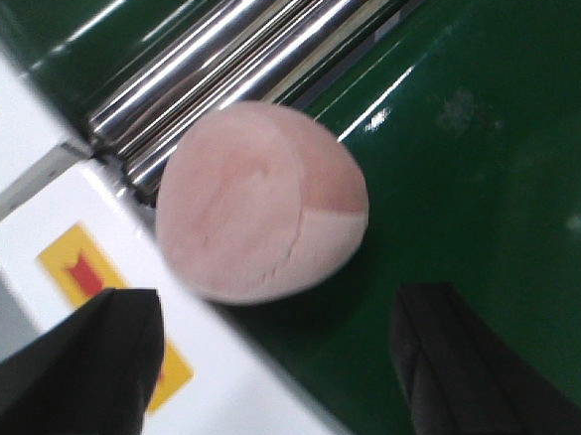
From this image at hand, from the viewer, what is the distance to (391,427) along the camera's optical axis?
0.818ft

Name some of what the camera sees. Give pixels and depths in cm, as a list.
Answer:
- chrome rollers (249, 47): 28.2 cm

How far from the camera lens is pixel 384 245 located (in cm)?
26.3

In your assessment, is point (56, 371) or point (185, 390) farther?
point (185, 390)

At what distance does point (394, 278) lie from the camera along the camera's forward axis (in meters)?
0.26

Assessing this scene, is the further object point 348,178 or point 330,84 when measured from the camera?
point 330,84

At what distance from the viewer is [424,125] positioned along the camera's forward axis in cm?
27.0

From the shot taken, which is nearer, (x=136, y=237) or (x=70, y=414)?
(x=70, y=414)

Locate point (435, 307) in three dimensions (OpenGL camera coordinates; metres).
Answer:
(0.029, -0.018, -0.099)

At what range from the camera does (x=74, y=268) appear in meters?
0.23

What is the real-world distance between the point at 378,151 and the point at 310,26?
0.08 meters

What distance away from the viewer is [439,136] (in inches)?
10.56

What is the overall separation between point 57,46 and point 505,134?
262 mm

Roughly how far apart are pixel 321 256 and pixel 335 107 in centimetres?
11.1

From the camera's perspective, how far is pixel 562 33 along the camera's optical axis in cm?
27.0

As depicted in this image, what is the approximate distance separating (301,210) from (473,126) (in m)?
0.13

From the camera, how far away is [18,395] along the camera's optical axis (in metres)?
0.07

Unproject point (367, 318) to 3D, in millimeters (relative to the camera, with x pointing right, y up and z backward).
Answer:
(40, -52, -258)
